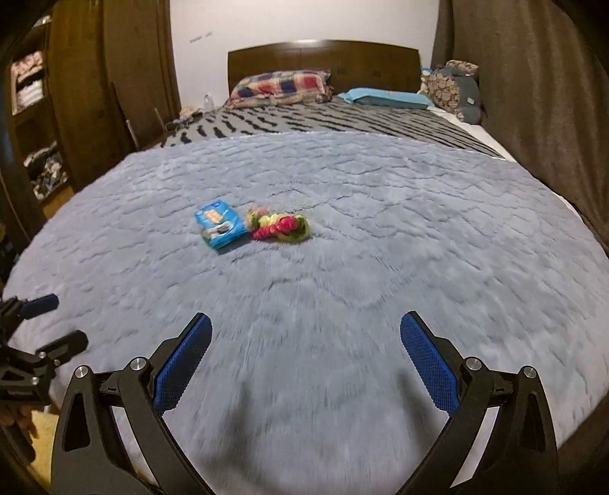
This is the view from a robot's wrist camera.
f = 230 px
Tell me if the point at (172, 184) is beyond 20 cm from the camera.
Yep
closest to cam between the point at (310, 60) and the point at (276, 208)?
The point at (276, 208)
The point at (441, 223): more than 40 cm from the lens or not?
Nope
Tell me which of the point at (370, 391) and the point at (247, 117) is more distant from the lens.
The point at (247, 117)
